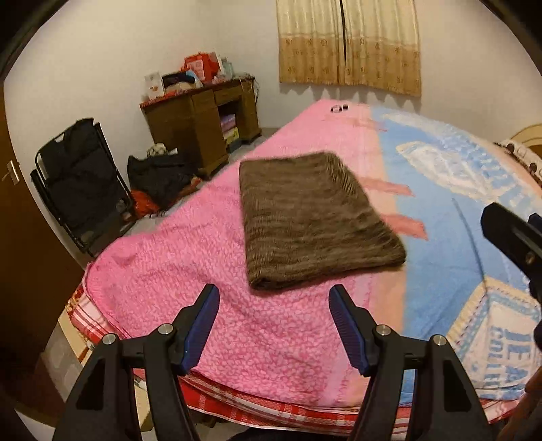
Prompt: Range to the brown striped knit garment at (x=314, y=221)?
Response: 250 millimeters

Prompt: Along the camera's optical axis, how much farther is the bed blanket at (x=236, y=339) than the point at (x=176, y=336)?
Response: 105 millimeters

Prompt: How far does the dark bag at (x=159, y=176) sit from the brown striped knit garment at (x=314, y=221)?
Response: 1367 millimeters

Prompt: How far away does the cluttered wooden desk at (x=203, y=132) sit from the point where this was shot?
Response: 1332 millimeters

